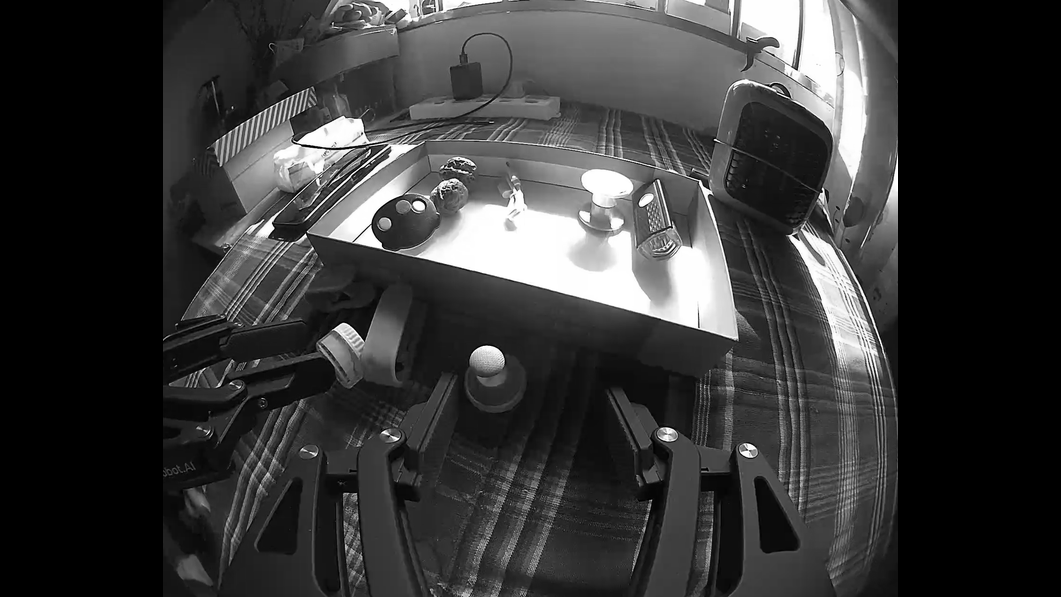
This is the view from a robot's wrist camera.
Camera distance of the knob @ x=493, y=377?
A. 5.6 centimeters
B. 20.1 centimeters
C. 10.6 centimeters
C
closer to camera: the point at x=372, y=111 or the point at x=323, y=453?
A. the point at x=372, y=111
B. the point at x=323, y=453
B
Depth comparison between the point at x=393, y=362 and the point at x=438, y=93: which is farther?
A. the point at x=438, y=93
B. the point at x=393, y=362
A
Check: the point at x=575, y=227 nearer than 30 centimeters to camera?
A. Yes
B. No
A
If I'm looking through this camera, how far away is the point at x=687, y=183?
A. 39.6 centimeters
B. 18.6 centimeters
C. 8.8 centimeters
B
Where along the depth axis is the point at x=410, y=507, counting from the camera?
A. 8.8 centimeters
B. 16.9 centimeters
A
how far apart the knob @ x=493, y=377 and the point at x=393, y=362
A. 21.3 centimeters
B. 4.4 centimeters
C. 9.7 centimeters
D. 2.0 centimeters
B
